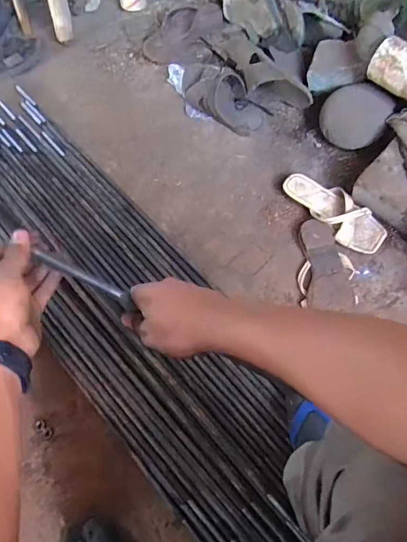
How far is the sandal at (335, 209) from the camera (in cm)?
88.3
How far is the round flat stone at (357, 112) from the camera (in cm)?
95.1
